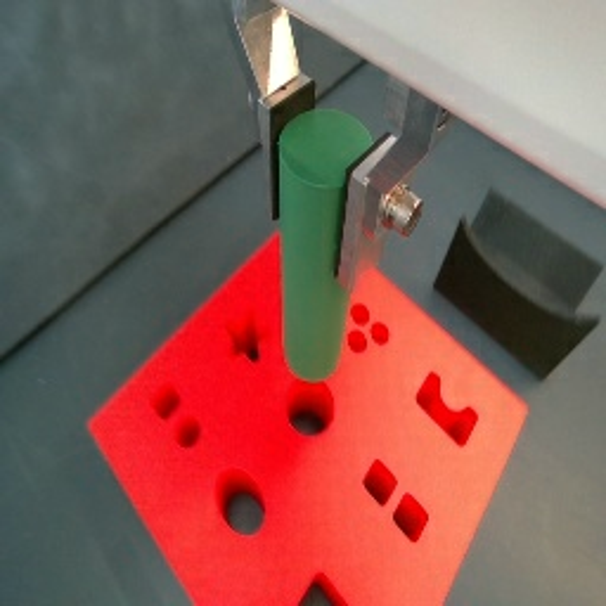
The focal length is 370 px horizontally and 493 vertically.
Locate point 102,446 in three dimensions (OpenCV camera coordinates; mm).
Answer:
(-132, 72, 252)

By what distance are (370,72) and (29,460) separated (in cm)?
54.4

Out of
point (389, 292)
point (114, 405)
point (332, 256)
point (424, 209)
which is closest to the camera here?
point (332, 256)

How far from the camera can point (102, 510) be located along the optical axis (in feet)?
0.92

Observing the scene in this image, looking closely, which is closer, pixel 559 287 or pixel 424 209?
pixel 559 287

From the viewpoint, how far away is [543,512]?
11.18 inches

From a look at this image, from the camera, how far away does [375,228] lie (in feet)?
0.38

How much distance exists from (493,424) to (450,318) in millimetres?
114

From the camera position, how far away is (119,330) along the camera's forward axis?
1.153 feet

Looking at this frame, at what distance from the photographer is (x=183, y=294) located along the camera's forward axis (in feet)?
1.22

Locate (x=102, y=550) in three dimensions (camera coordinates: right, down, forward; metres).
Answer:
(-0.141, 0.135, 0.269)

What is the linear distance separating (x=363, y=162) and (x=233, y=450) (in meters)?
0.19

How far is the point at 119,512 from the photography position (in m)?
0.28

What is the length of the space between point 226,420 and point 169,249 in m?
0.19

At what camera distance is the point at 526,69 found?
0.194ft

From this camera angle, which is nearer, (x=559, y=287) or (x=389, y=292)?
(x=389, y=292)

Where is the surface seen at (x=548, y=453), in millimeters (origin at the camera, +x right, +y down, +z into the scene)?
(209, 92, 304)

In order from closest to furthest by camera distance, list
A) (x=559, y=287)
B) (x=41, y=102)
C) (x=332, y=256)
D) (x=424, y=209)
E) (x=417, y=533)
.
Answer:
1. (x=332, y=256)
2. (x=417, y=533)
3. (x=41, y=102)
4. (x=559, y=287)
5. (x=424, y=209)

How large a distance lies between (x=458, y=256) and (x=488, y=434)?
0.426 feet

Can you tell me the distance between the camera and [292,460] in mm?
251

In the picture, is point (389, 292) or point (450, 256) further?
point (450, 256)

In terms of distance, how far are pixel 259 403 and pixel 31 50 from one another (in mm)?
313

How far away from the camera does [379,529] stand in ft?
0.77
